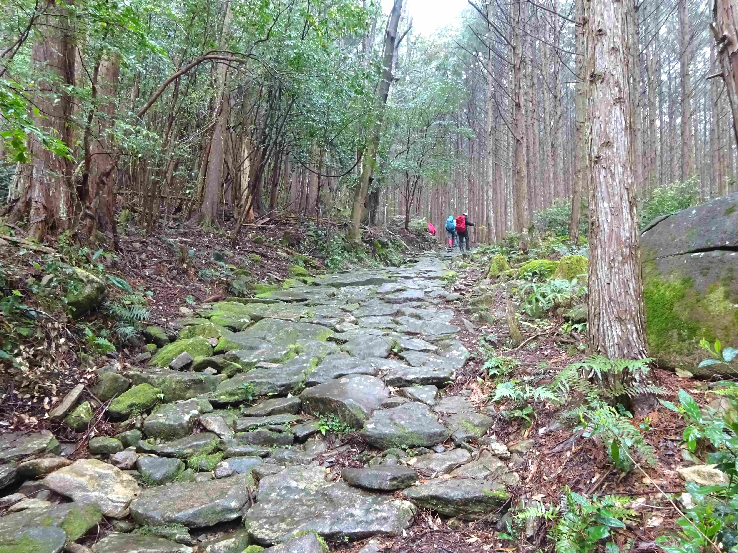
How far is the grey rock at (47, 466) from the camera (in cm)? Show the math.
Edge pixels: (17, 468), (70, 463)
True size ~ 36.4 cm
Apparent size = sqrt((70 - 17)**2 + (468 - 463)**2) = 53 px
Focal length ~ 410 px
Distance = focal length * true size / apparent size = 410 * 36.4 / 53 = 281.6 cm
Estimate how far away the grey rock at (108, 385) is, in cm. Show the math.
Edge pixels: (93, 394), (125, 377)
True size ~ 33.7 cm
Apparent size = sqrt((125 - 93)**2 + (394 - 377)**2) = 36 px
Distance = focal length * true size / apparent size = 410 * 33.7 / 36 = 383.8 cm
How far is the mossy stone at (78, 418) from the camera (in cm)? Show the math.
Edge pixels: (65, 423), (89, 402)
True size ~ 26.2 cm
Apparent size = sqrt((89 - 65)**2 + (423 - 402)**2) = 32 px
Distance = focal length * true size / apparent size = 410 * 26.2 / 32 = 335.7 cm
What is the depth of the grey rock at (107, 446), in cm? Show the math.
Edge pixels: (87, 445), (123, 445)
True size ~ 27.3 cm
Apparent size = 123 - 87 = 36 px
Distance = focal length * true size / apparent size = 410 * 27.3 / 36 = 310.9 cm
